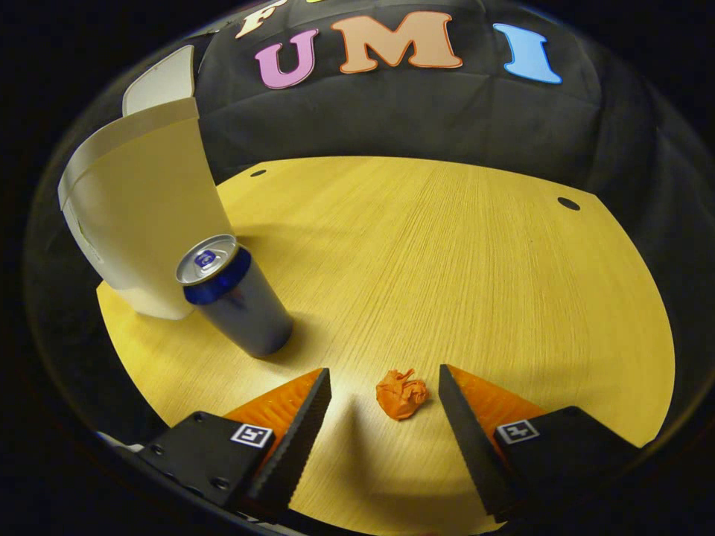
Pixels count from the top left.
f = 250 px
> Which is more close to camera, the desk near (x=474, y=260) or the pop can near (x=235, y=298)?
the pop can
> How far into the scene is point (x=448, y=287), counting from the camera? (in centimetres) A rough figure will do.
23 centimetres
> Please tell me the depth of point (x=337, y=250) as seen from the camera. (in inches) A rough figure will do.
12 inches
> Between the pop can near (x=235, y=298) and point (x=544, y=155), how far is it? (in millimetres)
729 millimetres
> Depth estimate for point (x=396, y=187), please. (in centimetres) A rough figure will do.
44 centimetres
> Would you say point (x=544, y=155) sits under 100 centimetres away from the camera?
yes
